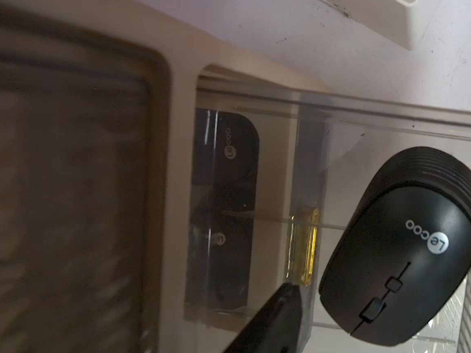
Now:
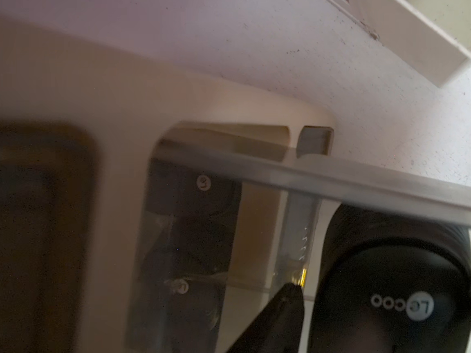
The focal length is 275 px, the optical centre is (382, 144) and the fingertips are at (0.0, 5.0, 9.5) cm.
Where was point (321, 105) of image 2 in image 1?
[311, 82]
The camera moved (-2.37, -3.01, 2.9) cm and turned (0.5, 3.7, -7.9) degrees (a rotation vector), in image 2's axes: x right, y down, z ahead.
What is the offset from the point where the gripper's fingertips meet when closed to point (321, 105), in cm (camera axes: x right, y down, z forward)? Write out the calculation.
In image 1: (311, 82)
Lens distortion: small
With the camera's turn undone = (311, 82) rotated by (-0.5, -3.7, 7.9) degrees = (301, 73)
Shift in y = 73 - 105 = -32 px
Pixels from centre = 73 - 144 = -71 px
Depth = (focal length * move down - pixels from centre * move ahead) / shift = (275 * (-3.01) - (-71) * 2.9) / (-32) = (-827.75 - (-205.9)) / (-32) = -621.85 / (-32) = 19.4 cm
Right of the camera ~ -4.4 cm
Down from the camera ~ -2.6 cm
Offset = (right, down, depth) - fingertips = (-4.4, -2.6, 19.4) - (0.0, 5.0, 9.5) = (-4.4, -7.6, 9.9) cm
Would closing now pinch that exact spot? no
